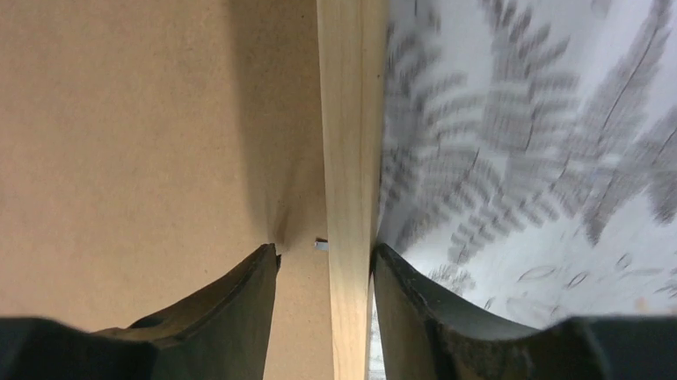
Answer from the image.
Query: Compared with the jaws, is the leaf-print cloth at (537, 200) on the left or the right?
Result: right
